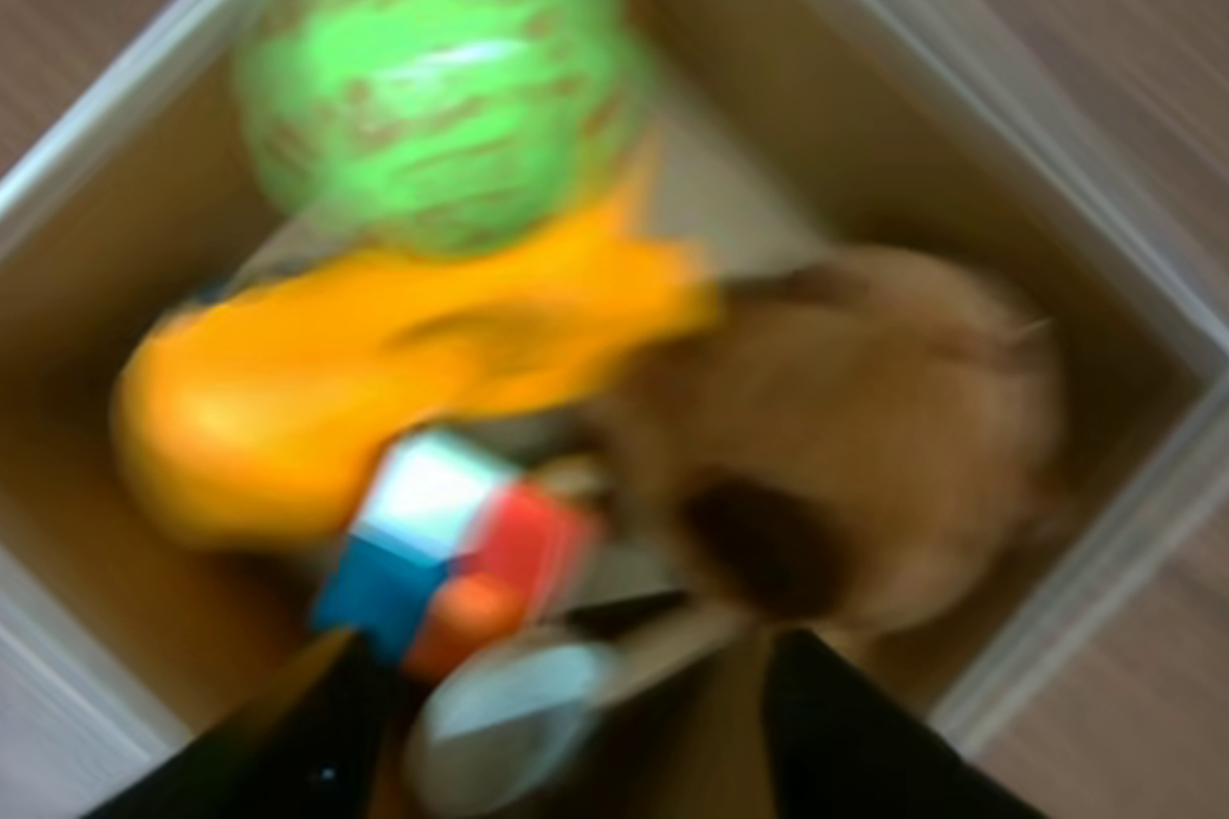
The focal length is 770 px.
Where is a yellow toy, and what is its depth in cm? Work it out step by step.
Position in the image: (278, 379)
Edge pixels: (126, 470), (695, 267)
Apparent size = sqrt((695 - 126)**2 + (470 - 267)**2) = 604 px
Physical size ~ 13.5 cm
Depth = focal length * physical size / apparent size = 770 * 13.5 / 604 = 17.2 cm
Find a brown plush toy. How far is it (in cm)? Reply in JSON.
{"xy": [832, 436], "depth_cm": 13.3}
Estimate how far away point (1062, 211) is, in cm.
15.5
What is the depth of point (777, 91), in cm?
20.0
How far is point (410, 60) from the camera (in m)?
0.12
